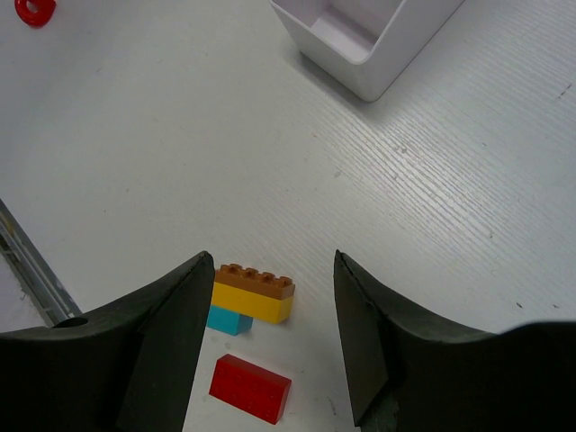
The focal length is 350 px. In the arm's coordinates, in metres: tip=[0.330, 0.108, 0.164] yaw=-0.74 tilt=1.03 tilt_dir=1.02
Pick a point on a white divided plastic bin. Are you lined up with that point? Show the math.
White divided plastic bin: at (363, 40)
Going straight down, the gripper lands at: (336, 260)
Gap right in the picture ~ 0.026 m
Gap up in the picture ~ 0.184 m
Picture right, in the arm's axes = (cos(yaw), sin(yaw)) = (cos(-0.74), sin(-0.74)) = (0.738, -0.674)
Picture up, in the arm's axes = (-sin(yaw), cos(yaw)) = (0.674, 0.738)
Move = gap right * picture right + gap up * picture up = 0.026 * (0.738, -0.674) + 0.184 * (0.674, 0.738) = (0.143, 0.118) m
Target = tip + move = (0.330, 0.108) + (0.143, 0.118) = (0.473, 0.226) m
Length of the move = sqrt(0.143**2 + 0.118**2) = 0.185 m
Lined up (within 0.02 m)? 0.185 >= 0.02, so no
